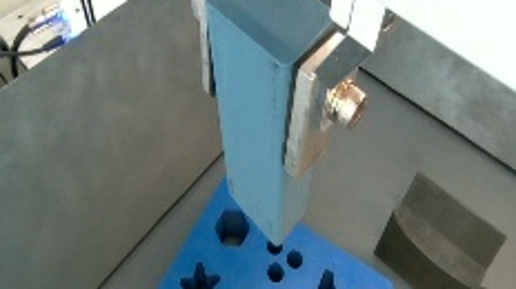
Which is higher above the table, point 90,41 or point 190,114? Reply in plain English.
It's point 90,41.
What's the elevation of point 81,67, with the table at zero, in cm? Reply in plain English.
Its height is 14.7 centimeters.
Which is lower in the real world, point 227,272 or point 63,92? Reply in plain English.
Point 227,272 is lower.
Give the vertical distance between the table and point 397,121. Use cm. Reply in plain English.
Its height is 0.0 centimeters.
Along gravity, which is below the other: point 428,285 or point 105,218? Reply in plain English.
It's point 428,285.
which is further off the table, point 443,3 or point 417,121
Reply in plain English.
Point 443,3 is higher.
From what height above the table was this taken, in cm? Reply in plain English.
The camera is at 41.5 centimeters.
